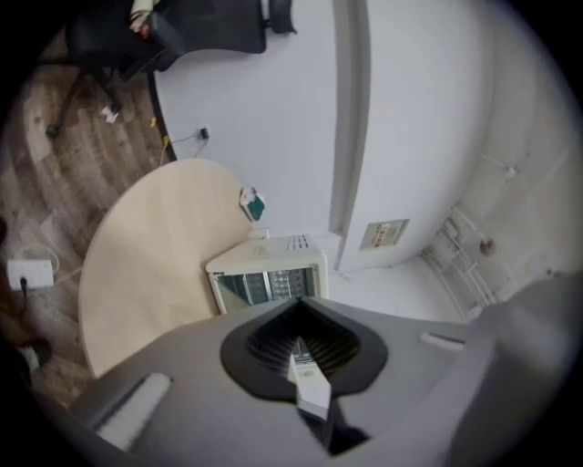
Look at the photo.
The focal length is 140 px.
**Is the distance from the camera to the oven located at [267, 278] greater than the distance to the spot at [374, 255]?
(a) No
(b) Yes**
a

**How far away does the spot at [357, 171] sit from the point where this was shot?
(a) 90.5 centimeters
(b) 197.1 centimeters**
a

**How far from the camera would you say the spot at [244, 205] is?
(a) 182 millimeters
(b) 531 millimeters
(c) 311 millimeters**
b

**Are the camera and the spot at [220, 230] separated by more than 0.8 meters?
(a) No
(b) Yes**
a

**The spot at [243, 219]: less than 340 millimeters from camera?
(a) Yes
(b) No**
b

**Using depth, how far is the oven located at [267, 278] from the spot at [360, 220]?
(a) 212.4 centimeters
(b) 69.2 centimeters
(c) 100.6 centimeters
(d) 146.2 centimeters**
c

